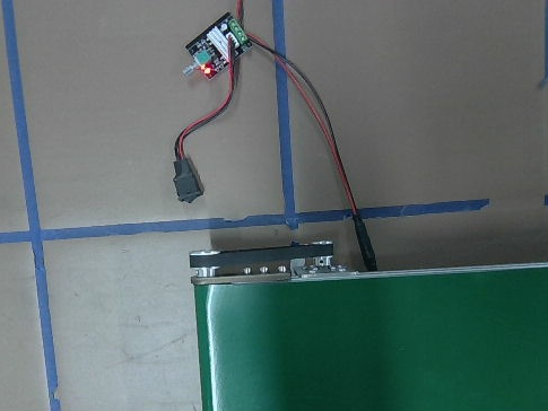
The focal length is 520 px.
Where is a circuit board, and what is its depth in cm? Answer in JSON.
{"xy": [208, 47], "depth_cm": 46.6}
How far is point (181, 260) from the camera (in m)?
0.495
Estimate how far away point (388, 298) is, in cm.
42.4
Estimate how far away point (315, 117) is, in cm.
47.9
